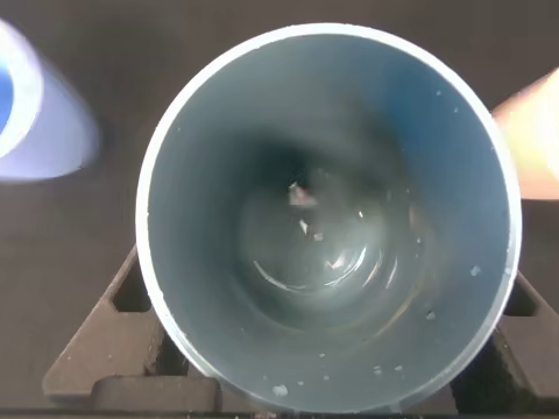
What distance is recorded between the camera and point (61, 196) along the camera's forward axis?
0.28 metres

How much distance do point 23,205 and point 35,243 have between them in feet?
0.10

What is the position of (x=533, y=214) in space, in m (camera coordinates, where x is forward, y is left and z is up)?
(0.303, -0.207, -0.004)

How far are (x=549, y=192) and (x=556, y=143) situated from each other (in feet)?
0.14

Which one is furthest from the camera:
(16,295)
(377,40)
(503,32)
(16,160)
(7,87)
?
(503,32)

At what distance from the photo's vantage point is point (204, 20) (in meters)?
0.30

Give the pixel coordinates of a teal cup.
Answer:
(327, 221)

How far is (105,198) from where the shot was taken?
0.28 meters

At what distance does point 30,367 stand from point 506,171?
320mm

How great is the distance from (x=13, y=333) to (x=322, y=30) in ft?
1.00

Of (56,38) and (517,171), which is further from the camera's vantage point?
(56,38)

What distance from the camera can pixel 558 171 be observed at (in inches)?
8.11

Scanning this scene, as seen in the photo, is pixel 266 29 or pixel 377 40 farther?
pixel 266 29

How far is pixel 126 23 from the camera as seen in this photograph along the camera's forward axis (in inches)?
11.57

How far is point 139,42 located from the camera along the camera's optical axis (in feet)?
0.96

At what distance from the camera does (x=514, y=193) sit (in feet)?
0.24

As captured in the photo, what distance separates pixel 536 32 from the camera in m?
0.32

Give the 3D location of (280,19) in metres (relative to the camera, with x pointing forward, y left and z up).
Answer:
(0.302, -0.001, 0.152)
